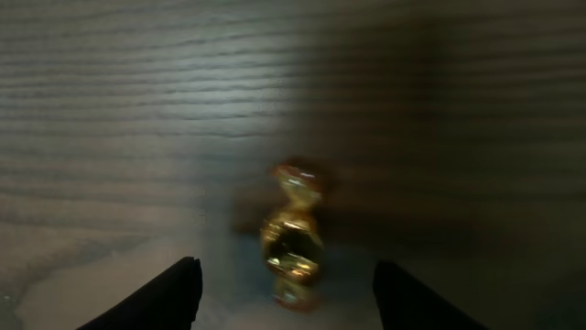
Projected onto the approach axis, the distance from the fingertips to the loose gold candy near (292, 240) comes to 8 millimeters.
